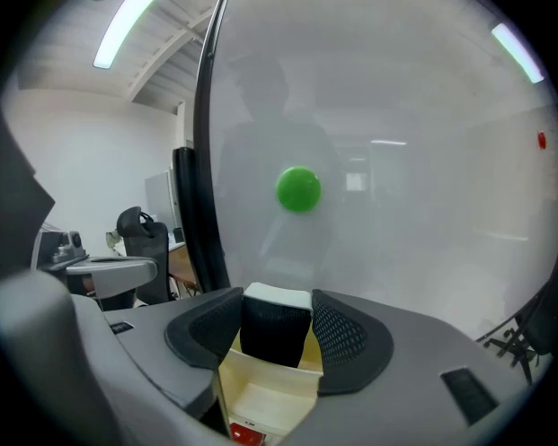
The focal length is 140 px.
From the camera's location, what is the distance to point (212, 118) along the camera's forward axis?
0.339 ft

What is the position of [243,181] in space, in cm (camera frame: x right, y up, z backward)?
(-3.0, 3.6, -11.2)

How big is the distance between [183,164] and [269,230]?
0.322ft

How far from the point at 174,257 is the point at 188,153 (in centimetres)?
106.3

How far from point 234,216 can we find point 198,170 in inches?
2.21

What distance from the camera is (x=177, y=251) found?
947mm

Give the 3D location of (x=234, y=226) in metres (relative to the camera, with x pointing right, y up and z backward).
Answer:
(-0.043, -0.003, -0.126)

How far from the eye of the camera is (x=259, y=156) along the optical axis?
104 mm

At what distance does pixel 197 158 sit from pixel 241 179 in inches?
1.89

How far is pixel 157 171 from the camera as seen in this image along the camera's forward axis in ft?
5.871

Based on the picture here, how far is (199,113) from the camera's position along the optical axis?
10.0cm

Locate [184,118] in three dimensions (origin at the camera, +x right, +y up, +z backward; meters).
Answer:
(-1.816, 1.996, -1.905)

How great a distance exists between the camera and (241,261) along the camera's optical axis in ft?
0.444

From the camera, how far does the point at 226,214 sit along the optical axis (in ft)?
0.408

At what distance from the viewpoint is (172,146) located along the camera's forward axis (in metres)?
1.978

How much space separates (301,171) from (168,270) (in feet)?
2.714

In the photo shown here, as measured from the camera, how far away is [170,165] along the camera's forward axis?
78.73 inches

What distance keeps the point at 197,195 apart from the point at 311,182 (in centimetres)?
10.5
